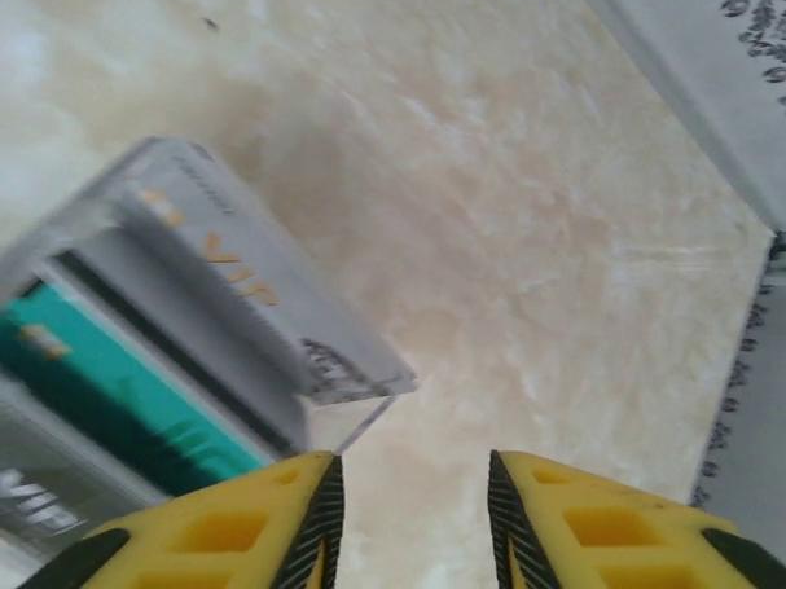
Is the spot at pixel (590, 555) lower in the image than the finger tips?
yes
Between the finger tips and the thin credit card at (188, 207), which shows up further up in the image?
the thin credit card at (188, 207)
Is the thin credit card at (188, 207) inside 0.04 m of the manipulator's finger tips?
no
